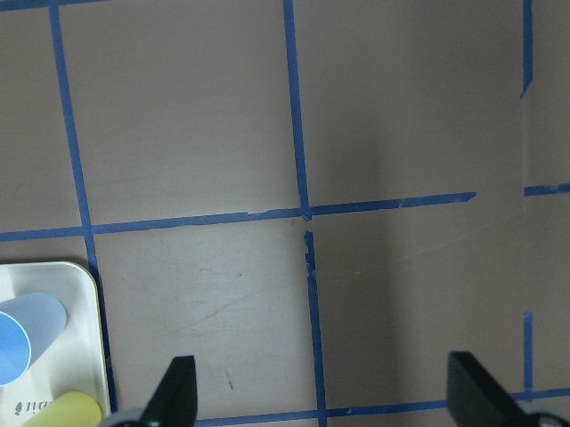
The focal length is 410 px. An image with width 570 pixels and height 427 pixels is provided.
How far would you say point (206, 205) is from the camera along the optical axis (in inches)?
17.75

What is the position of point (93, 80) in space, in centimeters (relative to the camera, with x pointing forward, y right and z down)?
(43.2, -20.4, -14.1)

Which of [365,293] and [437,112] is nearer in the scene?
[437,112]

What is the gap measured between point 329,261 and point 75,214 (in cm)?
28.5

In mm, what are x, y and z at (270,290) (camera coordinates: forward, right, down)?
(464, -19, 85)

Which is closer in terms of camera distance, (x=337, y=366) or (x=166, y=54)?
(x=166, y=54)

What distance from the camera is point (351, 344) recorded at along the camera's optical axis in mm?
473

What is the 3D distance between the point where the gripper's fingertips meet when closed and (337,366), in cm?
34.1

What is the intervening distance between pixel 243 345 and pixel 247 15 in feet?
1.175

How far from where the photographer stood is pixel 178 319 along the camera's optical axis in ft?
1.539

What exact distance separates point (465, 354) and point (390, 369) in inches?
14.38

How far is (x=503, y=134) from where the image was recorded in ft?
1.445

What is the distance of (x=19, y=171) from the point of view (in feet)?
1.461

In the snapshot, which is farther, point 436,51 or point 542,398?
point 542,398

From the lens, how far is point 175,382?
0.413 feet

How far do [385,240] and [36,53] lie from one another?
16.51 inches

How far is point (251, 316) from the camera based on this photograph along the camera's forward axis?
0.469 meters

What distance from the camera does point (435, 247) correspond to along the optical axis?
458 mm

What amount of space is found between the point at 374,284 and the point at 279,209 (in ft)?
0.447

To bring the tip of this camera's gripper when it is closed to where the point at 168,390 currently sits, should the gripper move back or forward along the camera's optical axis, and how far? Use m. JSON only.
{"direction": "back", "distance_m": 0.038}

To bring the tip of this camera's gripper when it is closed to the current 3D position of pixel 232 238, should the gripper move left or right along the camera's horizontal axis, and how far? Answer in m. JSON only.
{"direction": "left", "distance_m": 0.074}

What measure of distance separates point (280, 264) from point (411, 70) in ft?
0.816

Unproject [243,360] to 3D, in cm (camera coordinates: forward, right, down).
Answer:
(47.6, -5.1, 16.8)

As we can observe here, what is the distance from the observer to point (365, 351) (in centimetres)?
47.5

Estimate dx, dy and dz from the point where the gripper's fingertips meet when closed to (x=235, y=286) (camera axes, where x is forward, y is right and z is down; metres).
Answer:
(0.303, -0.071, 0.023)
